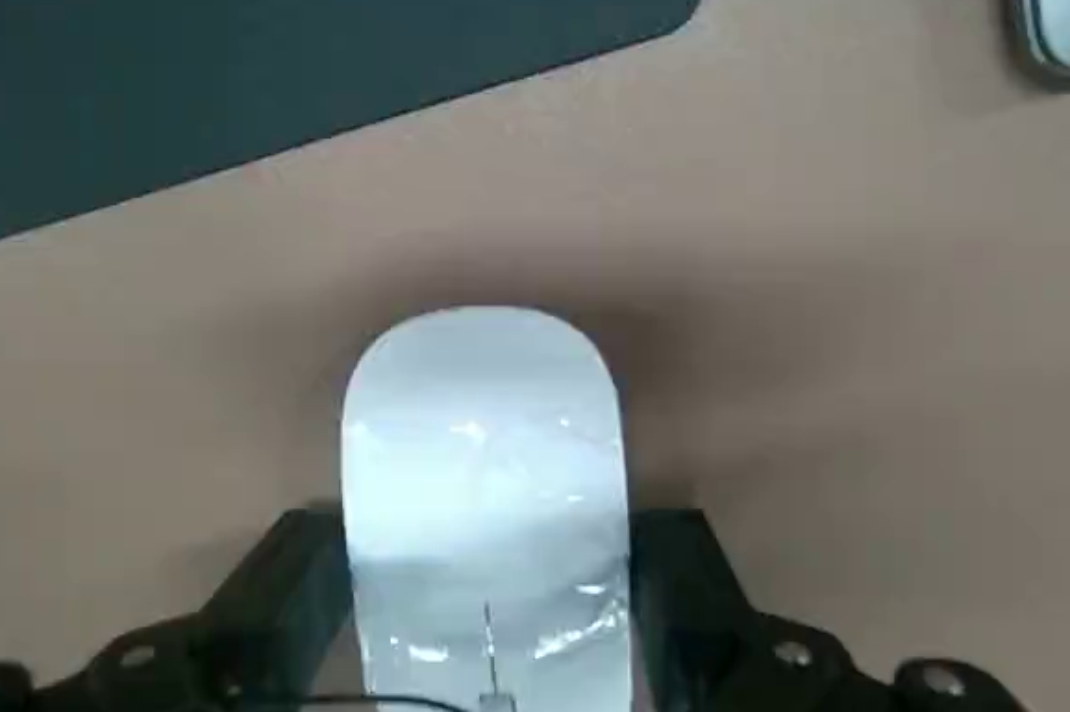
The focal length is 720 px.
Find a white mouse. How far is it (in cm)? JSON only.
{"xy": [487, 503], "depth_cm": 13.4}
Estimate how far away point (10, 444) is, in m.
0.17
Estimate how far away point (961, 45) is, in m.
0.14
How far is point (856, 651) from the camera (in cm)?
16.9
